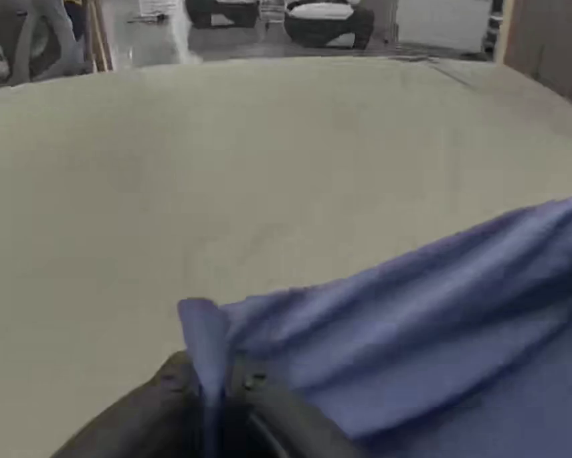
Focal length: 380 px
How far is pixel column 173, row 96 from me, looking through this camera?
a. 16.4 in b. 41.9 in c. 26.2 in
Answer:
c
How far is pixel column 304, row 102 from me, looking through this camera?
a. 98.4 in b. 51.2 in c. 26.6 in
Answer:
c
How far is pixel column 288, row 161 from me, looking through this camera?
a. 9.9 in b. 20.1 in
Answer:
b
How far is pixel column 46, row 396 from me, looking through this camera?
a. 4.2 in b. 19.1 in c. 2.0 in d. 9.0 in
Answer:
d
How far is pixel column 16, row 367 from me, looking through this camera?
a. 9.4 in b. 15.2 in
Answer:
a
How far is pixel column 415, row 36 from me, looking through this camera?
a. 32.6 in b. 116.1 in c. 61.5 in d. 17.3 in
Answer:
b
